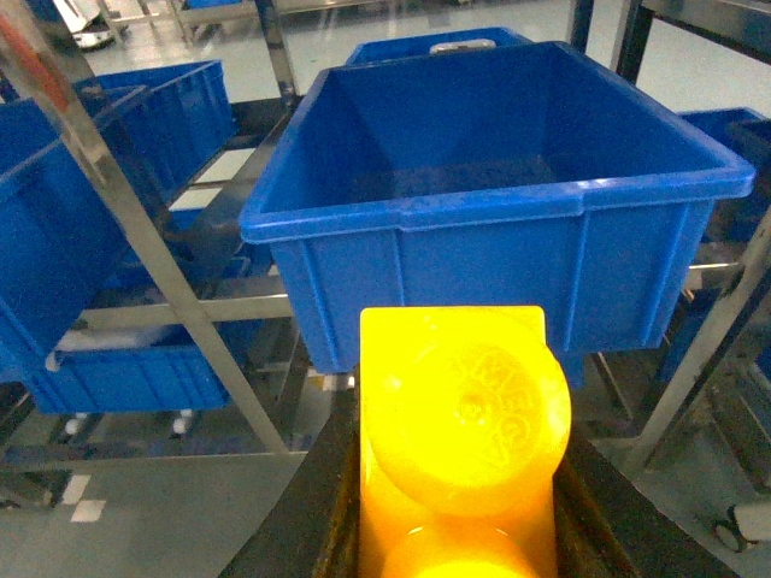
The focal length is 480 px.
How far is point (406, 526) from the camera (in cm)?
7.0
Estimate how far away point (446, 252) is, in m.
0.347
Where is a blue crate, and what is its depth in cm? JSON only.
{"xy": [381, 51], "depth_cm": 106.4}
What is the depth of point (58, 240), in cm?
53.9
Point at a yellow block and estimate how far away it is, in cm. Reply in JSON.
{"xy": [466, 397], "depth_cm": 6.8}
